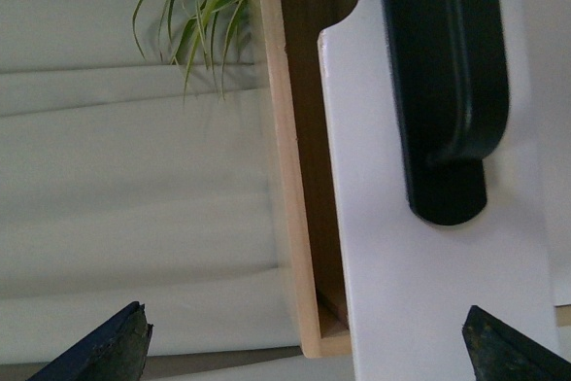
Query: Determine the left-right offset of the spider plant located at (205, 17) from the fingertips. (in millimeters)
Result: I'd say 76 millimeters to the left.
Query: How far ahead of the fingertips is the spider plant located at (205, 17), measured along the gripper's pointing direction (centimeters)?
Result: Approximately 41.7 centimeters.
